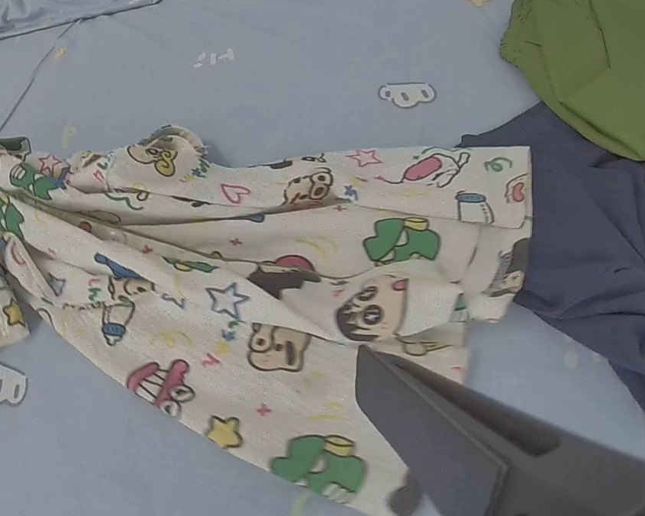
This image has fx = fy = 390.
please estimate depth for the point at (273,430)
23.2 centimeters, roughly.
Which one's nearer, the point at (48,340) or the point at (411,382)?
I'd say the point at (411,382).
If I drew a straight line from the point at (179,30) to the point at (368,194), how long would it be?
Around 38.4 centimeters.
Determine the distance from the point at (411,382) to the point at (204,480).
Estimated: 19.0 centimeters.
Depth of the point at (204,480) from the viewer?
Roughly 22.3 centimeters.
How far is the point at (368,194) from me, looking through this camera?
Looks like 29.9 centimeters.
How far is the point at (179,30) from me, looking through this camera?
Roughly 46.8 centimeters from the viewpoint.
